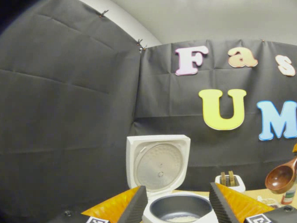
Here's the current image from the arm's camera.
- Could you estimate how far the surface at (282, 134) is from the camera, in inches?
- 26.1 in.
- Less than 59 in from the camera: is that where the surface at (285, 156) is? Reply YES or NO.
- YES.
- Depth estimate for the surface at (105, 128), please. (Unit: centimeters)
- 93.2 cm.
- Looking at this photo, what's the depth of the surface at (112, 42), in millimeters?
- 1067 mm.
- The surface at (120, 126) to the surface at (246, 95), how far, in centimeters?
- 99.2 cm.
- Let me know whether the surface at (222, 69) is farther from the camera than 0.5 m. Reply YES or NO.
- YES.
